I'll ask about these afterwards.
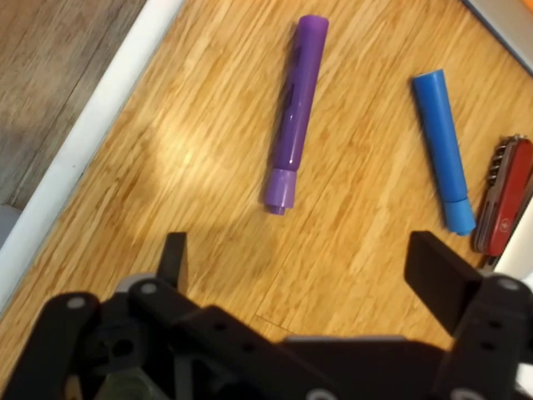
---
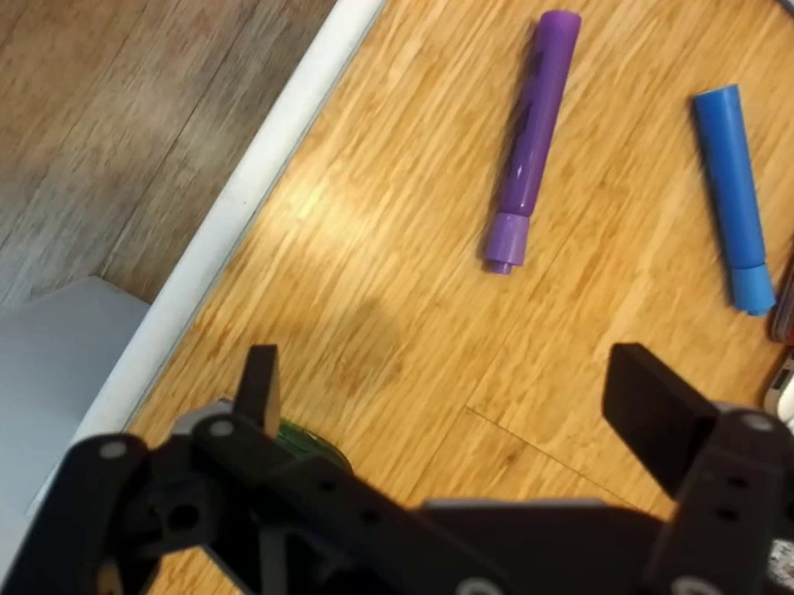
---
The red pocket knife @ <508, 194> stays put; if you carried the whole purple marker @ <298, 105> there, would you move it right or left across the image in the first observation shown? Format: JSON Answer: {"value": "right"}
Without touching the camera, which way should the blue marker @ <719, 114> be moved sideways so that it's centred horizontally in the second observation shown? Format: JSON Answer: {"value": "left"}
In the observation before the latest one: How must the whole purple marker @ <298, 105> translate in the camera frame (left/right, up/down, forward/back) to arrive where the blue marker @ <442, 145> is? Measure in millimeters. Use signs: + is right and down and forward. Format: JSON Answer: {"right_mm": 108, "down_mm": 19, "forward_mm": 38}
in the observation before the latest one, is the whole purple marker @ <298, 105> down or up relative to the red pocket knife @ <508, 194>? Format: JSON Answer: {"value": "up"}
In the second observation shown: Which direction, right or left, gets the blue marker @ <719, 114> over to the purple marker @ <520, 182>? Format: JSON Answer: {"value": "left"}
